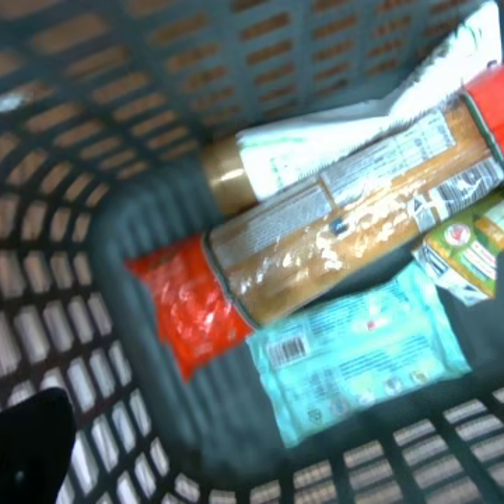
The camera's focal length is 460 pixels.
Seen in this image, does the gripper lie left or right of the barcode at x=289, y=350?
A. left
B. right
B

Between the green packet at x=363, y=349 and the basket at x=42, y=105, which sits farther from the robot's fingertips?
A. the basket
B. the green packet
B

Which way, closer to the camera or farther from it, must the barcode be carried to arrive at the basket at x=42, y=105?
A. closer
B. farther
A

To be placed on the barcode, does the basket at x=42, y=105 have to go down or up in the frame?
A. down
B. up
A

